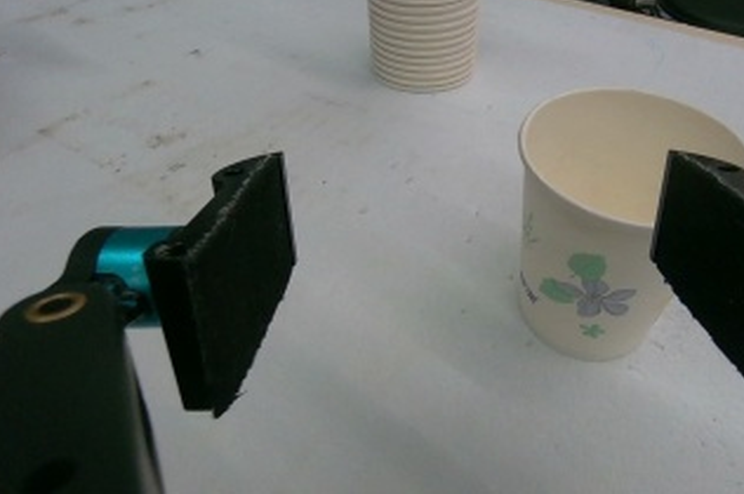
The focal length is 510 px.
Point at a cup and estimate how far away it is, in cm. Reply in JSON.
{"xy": [606, 241], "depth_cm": 14.7}
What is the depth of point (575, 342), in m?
0.186
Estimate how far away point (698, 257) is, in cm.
9.6
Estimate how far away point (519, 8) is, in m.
0.447
